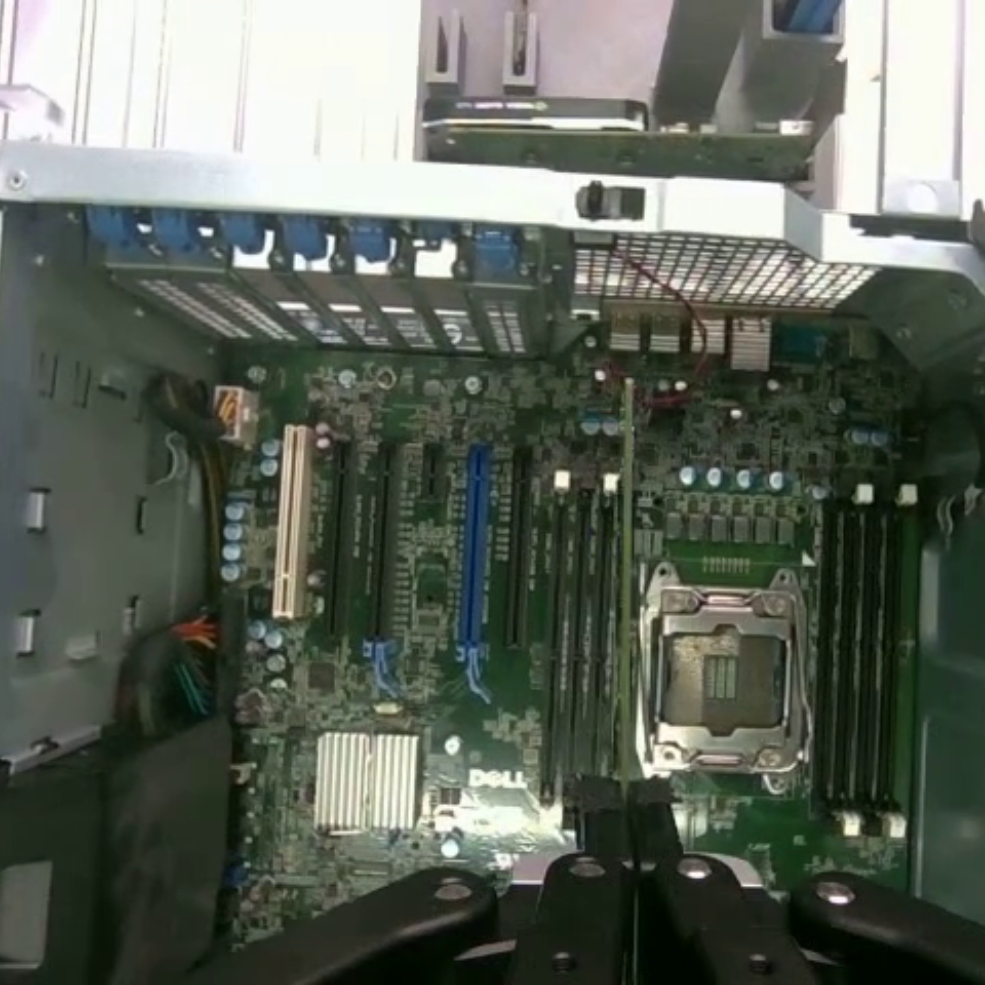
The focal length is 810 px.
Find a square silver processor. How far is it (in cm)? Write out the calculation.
Location: (723, 702)
Edge pixels: (723, 587), (723, 770)
Size in pixels = 770 − 587 = 183 px
True size ≈ 8.2 cm
Distance = focal length × true size ÷ size in pixels = 810 × 8.2 ÷ 183 = 36.3 cm
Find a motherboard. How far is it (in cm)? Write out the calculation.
Location: (682, 573)
Edge pixels: (246, 635), (913, 622)
Size in pixels = √((913 − 246)² + (635 − 622)²) = 667 px
True size ≈ 30.3 cm
Distance = focal length × true size ÷ size in pixels = 810 × 30.3 ÷ 667 = 36.8 cm
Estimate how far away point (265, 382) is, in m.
0.372
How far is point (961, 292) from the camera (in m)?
0.259
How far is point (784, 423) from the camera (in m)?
0.376
